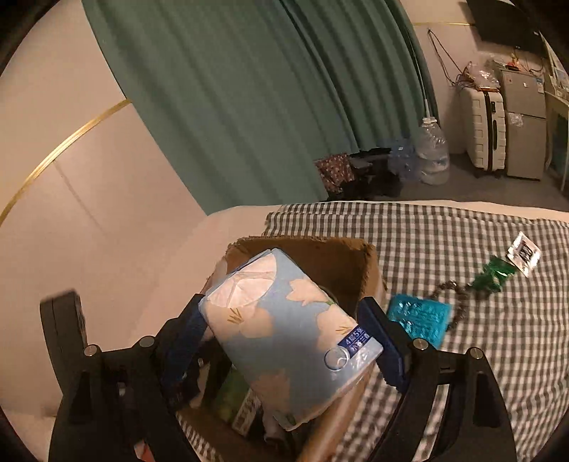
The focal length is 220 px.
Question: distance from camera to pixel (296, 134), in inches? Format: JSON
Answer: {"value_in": 48.5}

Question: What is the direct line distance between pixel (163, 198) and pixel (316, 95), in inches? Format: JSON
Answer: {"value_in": 57.4}

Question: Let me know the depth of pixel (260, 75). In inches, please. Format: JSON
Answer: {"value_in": 38.0}

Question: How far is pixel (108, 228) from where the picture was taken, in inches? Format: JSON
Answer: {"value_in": 19.3}

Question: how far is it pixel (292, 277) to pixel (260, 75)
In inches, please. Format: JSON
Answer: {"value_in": 49.9}

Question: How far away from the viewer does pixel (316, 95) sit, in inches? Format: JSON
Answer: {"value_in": 57.8}

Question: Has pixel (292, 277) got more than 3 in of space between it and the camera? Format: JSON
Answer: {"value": true}

